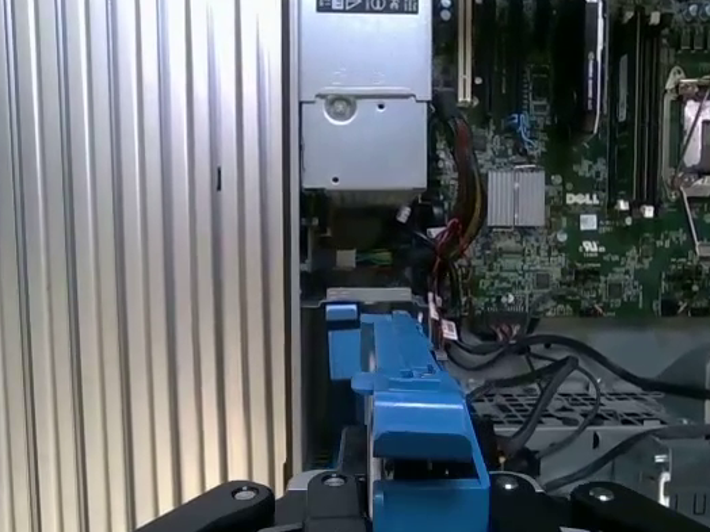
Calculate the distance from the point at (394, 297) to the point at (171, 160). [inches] 10.3 in
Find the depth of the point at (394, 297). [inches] I'd estimate 11.2 in.
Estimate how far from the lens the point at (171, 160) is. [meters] Around 0.451 m.
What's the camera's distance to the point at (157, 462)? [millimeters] It's 454 mm away.
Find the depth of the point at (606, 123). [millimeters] I'd estimate 419 mm.
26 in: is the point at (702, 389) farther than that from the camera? no
